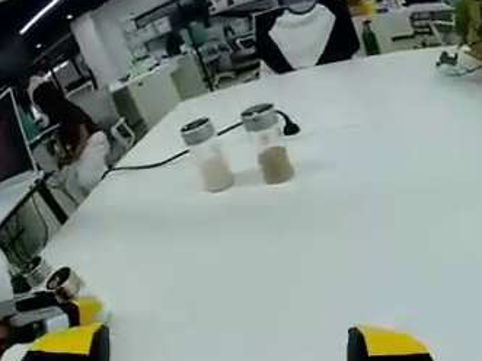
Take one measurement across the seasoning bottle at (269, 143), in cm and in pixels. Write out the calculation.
Physical size ≈ 13.8 cm
Endpoints: (255, 105), (283, 180)
Apparent size = √((283 − 255)² + (180 − 105)²) = 80 px
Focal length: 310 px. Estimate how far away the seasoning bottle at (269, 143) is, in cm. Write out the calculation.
Distance = focal length × physical size / apparent size = 310 × 13.8 / 80 = 53.5 cm
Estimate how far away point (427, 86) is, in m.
0.64
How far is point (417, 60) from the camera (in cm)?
86.1
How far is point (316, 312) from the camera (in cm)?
28.1
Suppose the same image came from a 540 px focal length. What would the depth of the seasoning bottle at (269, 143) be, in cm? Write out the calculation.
Distance = focal length × physical size / apparent size = 540 × 13.8 / 80 = 93.2 cm
